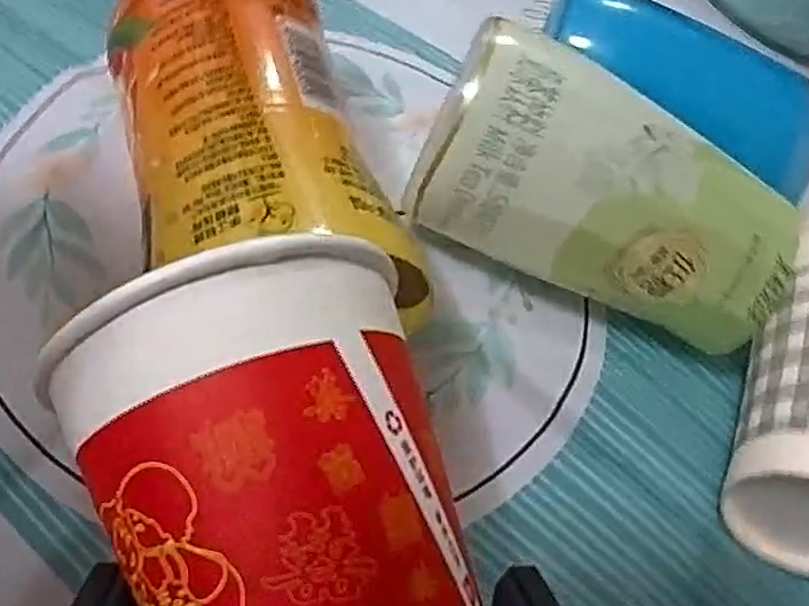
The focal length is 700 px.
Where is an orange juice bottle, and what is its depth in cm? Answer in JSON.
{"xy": [238, 120], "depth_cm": 14.0}
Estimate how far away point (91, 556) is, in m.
0.155
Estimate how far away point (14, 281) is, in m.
0.185
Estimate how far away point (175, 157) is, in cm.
14.2
